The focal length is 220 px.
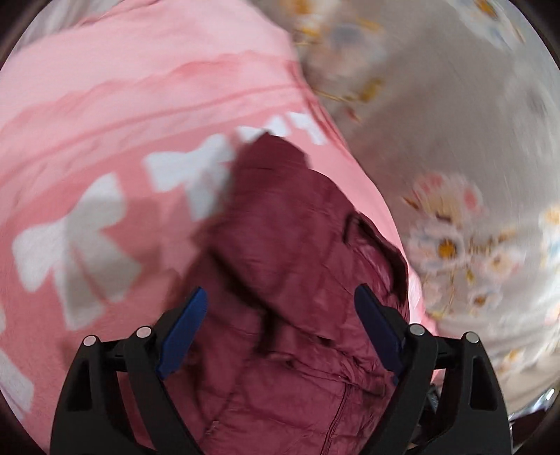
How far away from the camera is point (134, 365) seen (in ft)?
0.160

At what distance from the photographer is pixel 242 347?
15.7 centimetres

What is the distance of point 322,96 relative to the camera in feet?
1.422

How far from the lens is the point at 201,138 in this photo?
222 mm

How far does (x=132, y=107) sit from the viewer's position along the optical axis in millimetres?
167

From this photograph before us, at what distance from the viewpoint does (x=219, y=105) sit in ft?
0.862

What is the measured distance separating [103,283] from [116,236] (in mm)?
37

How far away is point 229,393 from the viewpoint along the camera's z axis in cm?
12.9

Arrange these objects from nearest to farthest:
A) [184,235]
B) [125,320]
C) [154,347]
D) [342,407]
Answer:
[154,347] < [125,320] < [184,235] < [342,407]

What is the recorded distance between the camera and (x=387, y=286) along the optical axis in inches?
15.95

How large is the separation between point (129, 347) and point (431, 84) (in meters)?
0.526

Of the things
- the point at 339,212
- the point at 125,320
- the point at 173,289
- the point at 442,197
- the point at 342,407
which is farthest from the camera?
the point at 442,197

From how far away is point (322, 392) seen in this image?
0.190m

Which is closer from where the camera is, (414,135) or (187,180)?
(187,180)

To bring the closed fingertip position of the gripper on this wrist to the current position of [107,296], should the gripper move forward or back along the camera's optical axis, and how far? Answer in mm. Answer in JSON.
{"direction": "back", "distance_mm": 22}

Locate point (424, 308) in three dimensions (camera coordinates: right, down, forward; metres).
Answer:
(0.551, 0.306, 0.641)

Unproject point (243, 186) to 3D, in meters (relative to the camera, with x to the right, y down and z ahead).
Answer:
(-0.037, -0.042, 0.215)

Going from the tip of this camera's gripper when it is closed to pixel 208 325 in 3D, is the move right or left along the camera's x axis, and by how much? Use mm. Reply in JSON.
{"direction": "left", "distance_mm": 54}

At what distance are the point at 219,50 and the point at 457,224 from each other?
2.091 feet

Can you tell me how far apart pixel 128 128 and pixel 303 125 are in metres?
0.325

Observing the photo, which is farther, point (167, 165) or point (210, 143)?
point (210, 143)

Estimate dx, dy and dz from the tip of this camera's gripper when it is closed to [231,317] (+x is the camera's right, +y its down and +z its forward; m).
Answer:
(-0.039, 0.039, 0.031)

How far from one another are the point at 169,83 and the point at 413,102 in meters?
0.434

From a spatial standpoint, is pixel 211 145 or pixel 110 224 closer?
pixel 110 224

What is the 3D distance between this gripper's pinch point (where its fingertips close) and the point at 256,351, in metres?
0.083

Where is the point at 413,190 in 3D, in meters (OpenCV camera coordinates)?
(0.326, -0.089, 0.446)

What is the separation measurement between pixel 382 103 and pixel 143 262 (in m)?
0.488
